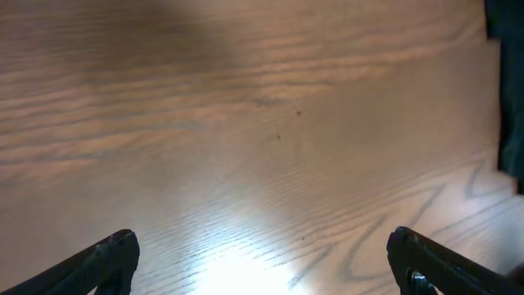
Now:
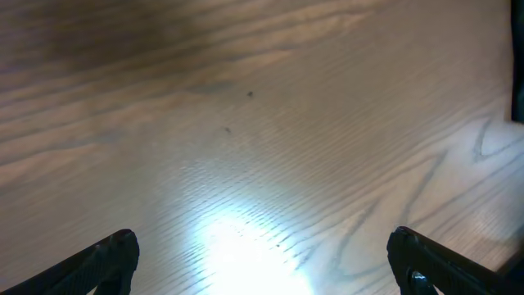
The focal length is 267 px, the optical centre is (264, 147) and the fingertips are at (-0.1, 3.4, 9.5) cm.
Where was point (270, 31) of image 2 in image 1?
[319, 69]
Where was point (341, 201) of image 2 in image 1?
[357, 210]
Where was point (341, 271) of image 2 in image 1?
[350, 272]
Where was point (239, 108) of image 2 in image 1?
[289, 122]
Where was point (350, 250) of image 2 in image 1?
[360, 254]
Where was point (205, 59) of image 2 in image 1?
[269, 81]
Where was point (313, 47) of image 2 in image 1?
[349, 86]
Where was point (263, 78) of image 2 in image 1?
[310, 102]
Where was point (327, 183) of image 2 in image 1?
[348, 193]
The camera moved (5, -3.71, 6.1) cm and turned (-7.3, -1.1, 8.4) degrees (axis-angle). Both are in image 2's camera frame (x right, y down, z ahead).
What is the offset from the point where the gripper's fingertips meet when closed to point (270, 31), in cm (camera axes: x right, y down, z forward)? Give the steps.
Match in image 1: (319, 69)
Lens distortion: small
Without the rotation = (319, 69) rotated by (7.3, 1.1, -8.4) degrees = (312, 22)
Disparity in x = 312 − 270 = 42 px
Pixels from centre = 312 − 264 = 48 px
Depth = (focal length × move right − pixels from centre × move ahead) ÷ disparity = (267 × 5 − 48 × 6.1) ÷ 42 = (1335 − 292.8) ÷ 42 = 1042.2 ÷ 42 = 24.8 cm
Right of the camera = (x − centre x) × depth ÷ focal length = (270 − 264) × 24.8 ÷ 267 = 0.6 cm
Down from the camera = (y − centre y) × depth ÷ focal length = (31 − 147) × 24.8 ÷ 267 = -10.8 cm
Offset = (right, down, depth) − fingertips = (0.6, -10.8, 24.8) − (-0.1, 3.4, 9.5) = (0.7, -14.2, 15.3) cm
Would the fingertips close on that exact spot? no
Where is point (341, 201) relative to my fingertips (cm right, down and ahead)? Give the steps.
Match in image 1: (357, 210)
Lens distortion: small
Without the rotation = (357, 210) rotated by (7.3, 1.1, -8.4) degrees = (367, 161)
Disparity in y = 161 − 201 = -40 px
Pixels from centre = 161 − 147 = 14 px
Depth = (focal length × move down − pixels from centre × move ahead) ÷ disparity = (267 × (-3.71) − 14 × 6.1) ÷ (-40) = (-990.57 − 85.4) ÷ (-40) = -1075.97 ÷ (-40) = 26.9 cm
Right of the camera = (x − centre x) × depth ÷ focal length = (341 − 264) × 26.9 ÷ 267 = 7.8 cm
Down from the camera = (y − centre y) × depth ÷ focal length = (201 − 147) × 26.9 ÷ 267 = 5.4 cm
Offset = (right, down, depth) − fingertips = (7.8, 5.4, 26.9) − (-0.1, 3.4, 9.5) = (7.9, 2.0, 17.4) cm
Would the fingertips close on that exact spot? no
